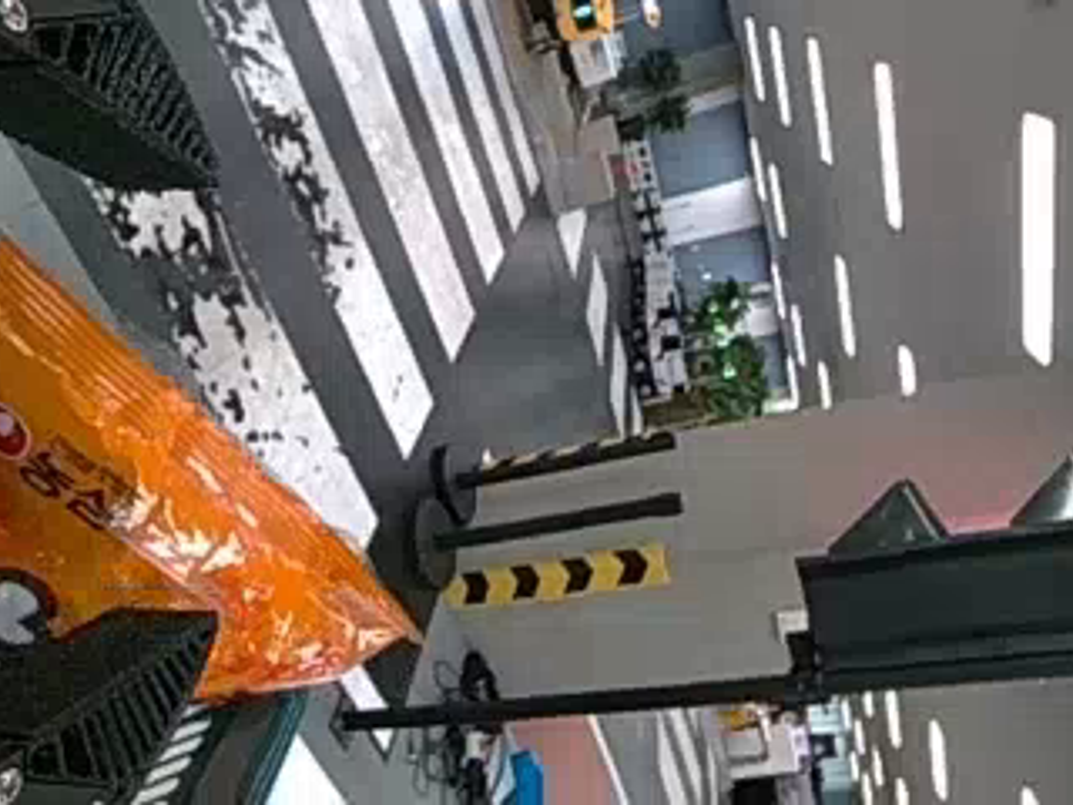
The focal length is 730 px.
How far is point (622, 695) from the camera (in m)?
1.643
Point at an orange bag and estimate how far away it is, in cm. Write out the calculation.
Location: (112, 498)
Opposite edges: (54, 602), (211, 423)
Size in the image = √((211 − 54)² + (602 − 423)²) = 238 px
Real size ≈ 5.9 cm
Distance = focal length × real size ÷ size in the image = 730 × 5.9 ÷ 238 = 18.1 cm
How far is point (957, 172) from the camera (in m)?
4.320
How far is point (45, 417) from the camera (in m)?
0.167
